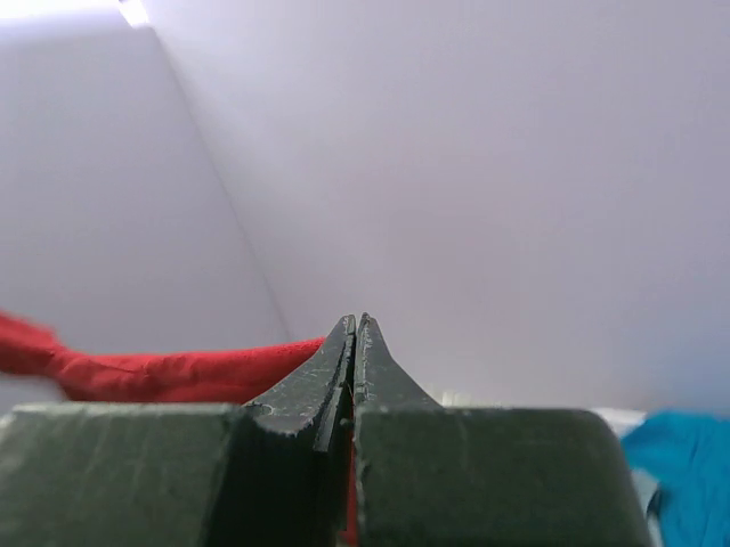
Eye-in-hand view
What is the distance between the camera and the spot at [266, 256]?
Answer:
Approximately 1098 mm
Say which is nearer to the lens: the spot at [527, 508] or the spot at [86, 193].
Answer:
The spot at [527, 508]
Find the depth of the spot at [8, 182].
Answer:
Approximately 713 mm
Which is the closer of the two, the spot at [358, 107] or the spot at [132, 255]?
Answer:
The spot at [358, 107]
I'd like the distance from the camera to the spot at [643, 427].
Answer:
Approximately 681 mm
